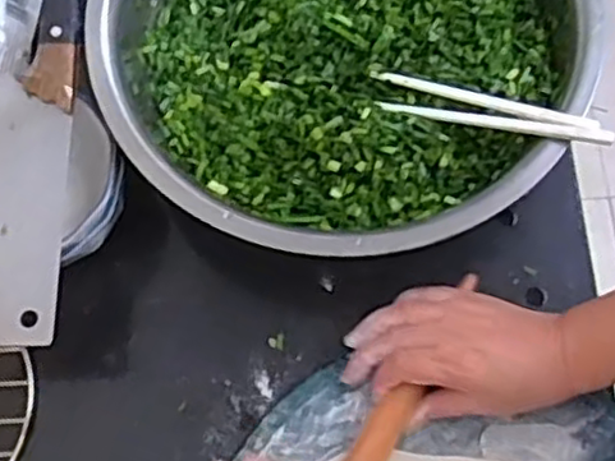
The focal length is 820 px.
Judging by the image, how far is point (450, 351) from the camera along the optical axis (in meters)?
0.511

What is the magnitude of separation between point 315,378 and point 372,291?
0.239ft

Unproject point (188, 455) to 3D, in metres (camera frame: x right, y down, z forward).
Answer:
(-0.080, 0.152, 0.572)

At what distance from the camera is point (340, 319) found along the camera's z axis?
23.05 inches

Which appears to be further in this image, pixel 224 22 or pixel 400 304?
pixel 224 22

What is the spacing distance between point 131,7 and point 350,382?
0.304 meters

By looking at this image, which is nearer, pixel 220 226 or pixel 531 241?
pixel 220 226

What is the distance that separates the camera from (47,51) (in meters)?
0.550

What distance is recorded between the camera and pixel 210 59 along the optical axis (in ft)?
1.983

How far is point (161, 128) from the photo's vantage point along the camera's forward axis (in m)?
0.589

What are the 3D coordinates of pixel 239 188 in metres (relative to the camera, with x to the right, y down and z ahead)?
(-0.047, -0.030, 0.573)

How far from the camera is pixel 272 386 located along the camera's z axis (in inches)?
22.83

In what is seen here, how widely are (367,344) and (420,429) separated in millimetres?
71

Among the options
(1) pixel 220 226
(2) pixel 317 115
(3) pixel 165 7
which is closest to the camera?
(1) pixel 220 226

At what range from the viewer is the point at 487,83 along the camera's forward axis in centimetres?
55.5

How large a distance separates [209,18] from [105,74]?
0.389 ft

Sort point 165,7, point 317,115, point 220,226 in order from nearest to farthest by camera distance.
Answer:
1. point 220,226
2. point 317,115
3. point 165,7

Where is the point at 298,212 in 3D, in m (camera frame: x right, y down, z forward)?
(-0.006, -0.012, 0.556)

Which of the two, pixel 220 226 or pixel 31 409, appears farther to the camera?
pixel 31 409

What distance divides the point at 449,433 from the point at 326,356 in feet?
0.318

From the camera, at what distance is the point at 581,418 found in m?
0.551

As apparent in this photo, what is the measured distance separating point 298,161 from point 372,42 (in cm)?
9.9

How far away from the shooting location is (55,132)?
1.784ft
